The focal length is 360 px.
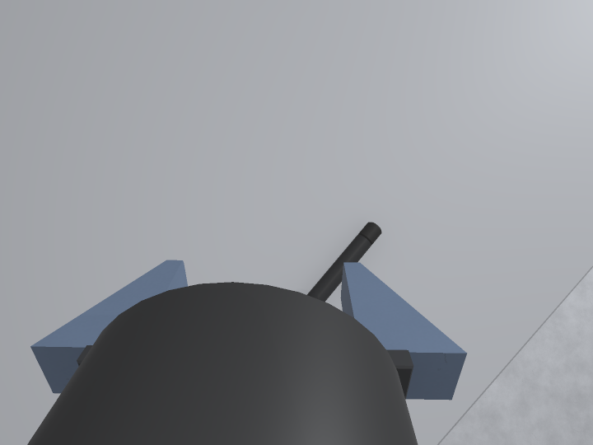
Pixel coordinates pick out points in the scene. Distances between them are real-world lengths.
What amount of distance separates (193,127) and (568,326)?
1449 millimetres

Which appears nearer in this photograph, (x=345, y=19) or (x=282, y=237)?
(x=282, y=237)

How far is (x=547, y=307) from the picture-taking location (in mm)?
200

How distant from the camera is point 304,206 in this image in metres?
0.195

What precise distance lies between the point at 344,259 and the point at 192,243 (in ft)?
0.258

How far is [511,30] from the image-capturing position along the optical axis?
23.4 cm

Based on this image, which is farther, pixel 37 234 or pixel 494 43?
pixel 494 43

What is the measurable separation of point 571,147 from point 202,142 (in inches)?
8.80

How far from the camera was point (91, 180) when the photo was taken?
184 mm

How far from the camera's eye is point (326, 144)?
0.667 feet

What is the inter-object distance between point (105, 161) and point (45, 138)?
32 mm

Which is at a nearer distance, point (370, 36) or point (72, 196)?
point (72, 196)

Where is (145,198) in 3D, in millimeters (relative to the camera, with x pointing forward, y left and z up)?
(185, 78, 13)

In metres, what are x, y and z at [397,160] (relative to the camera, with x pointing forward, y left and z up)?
(0.207, -0.058, 0.036)

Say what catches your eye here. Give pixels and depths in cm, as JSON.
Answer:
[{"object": "pen", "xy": [348, 256], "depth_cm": 18.3}]

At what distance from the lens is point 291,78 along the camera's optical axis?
20.9cm

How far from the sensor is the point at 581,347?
46.81 inches

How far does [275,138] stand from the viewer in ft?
0.657
